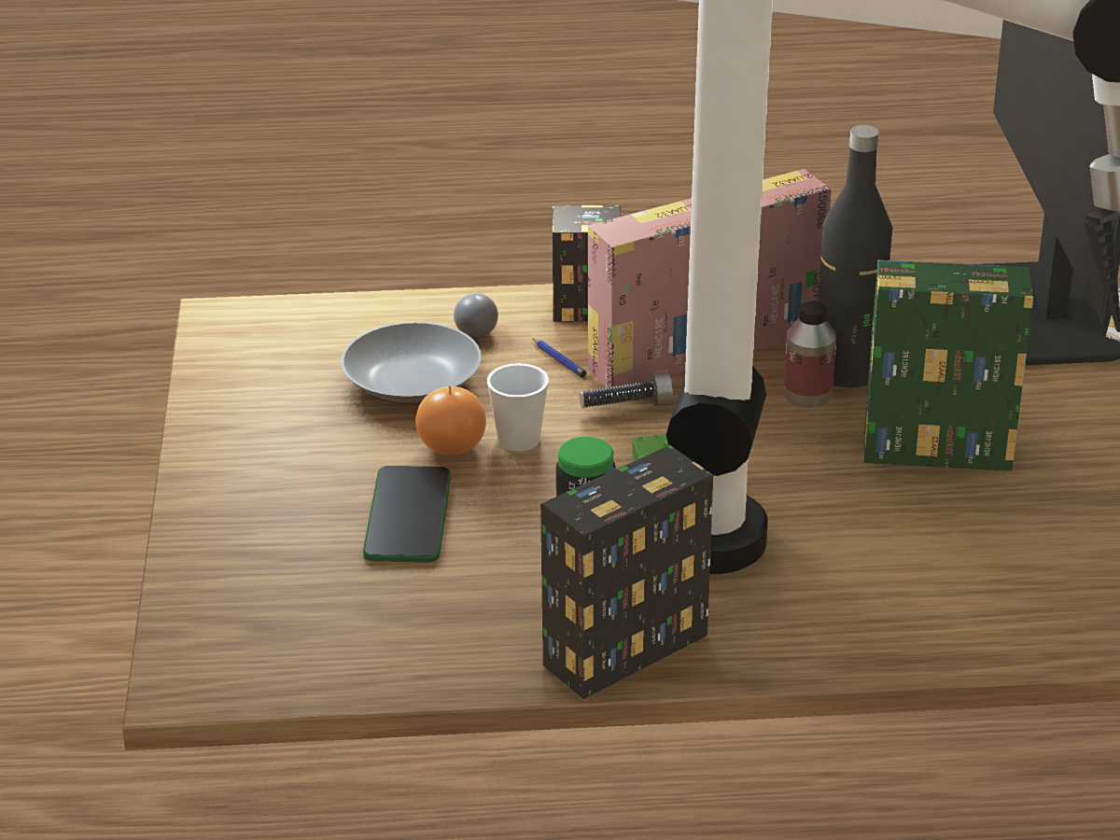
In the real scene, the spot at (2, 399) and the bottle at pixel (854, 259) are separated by 1.77 m, point to point.
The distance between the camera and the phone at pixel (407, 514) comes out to 2.40 m.
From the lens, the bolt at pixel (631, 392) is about 2.56 m away.
